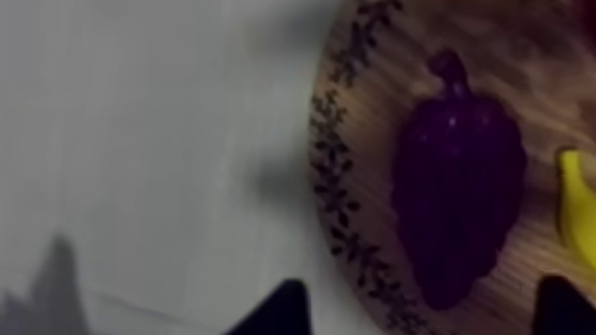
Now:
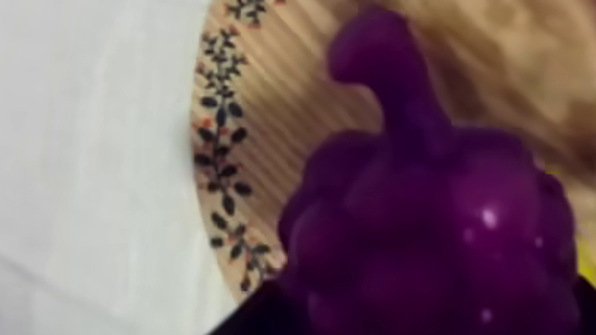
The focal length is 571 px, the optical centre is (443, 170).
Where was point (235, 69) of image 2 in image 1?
[339, 118]
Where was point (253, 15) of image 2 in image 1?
[348, 79]
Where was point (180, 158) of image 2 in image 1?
[300, 197]
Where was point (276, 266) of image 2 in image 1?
[385, 264]
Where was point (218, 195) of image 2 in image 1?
[335, 213]
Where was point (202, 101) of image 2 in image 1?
[316, 145]
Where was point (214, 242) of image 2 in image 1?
[334, 250]
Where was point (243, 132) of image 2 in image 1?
[349, 163]
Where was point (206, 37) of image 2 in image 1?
[315, 99]
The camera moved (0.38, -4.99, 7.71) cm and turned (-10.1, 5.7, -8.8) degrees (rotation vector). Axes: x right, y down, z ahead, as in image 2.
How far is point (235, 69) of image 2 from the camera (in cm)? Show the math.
In image 1: (339, 118)
Lens distortion: too large to triangulate
Depth ≈ 20.6 cm
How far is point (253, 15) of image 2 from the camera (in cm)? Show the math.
In image 1: (348, 79)
Lens distortion: too large to triangulate
Depth ≈ 20.0 cm
